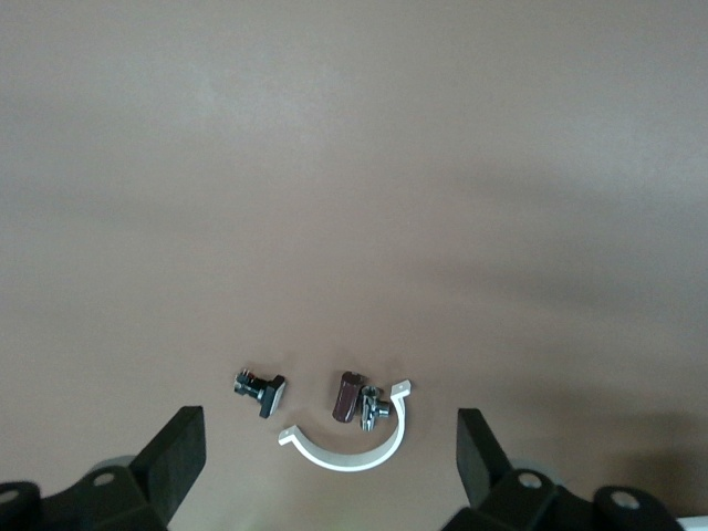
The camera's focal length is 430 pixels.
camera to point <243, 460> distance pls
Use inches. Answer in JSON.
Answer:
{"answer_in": 24.6}
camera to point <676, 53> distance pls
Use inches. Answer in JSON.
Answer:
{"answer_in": 16.8}
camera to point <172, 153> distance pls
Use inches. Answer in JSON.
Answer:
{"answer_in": 19.7}
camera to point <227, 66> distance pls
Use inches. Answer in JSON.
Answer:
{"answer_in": 18.4}
